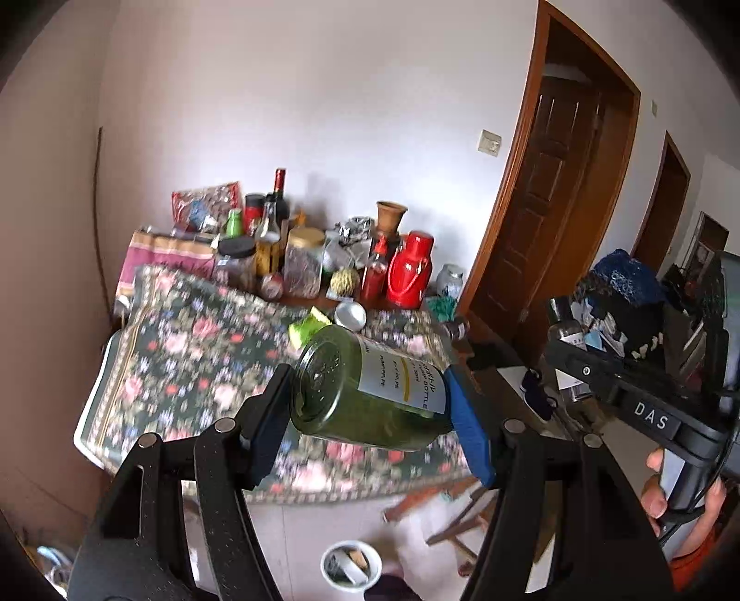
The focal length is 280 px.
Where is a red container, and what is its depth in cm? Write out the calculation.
Position in the image: (410, 272)
Edge pixels: (398, 306), (423, 232)
Size in the image = sqrt((423 - 398)^2 + (306 - 232)^2) = 78 px
True size: about 19.3 cm
Distance = focal length * true size / size in the image = 280 * 19.3 / 78 = 69.3 cm
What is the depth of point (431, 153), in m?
0.845
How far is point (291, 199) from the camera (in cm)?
84.6
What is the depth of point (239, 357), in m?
0.484
